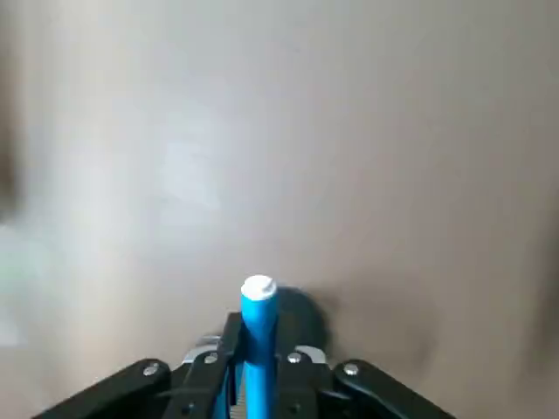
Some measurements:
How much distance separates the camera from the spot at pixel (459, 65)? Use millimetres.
233 millimetres.
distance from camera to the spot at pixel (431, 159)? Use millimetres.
I'd say 254 millimetres.
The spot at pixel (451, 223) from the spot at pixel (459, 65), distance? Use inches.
Approximately 4.5 inches.
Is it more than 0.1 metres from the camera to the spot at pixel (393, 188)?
yes
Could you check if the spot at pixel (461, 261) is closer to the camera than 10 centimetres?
no
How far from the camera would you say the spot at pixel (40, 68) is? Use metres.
Approximately 0.440 metres.
